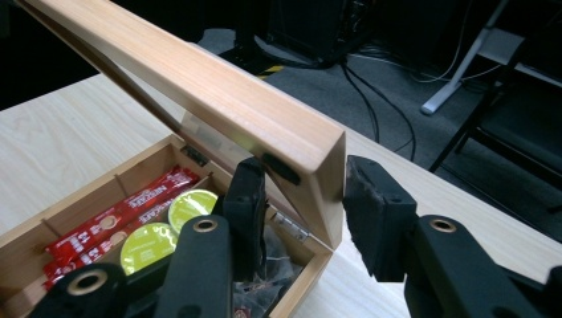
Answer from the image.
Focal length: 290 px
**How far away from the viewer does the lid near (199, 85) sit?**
About 87mm

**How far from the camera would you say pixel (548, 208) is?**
About 1232mm

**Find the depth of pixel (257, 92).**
About 84mm

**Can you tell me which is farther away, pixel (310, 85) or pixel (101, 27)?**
Pixel (310, 85)

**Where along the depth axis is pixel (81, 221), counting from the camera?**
About 289mm

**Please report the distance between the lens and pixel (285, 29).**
About 1757mm

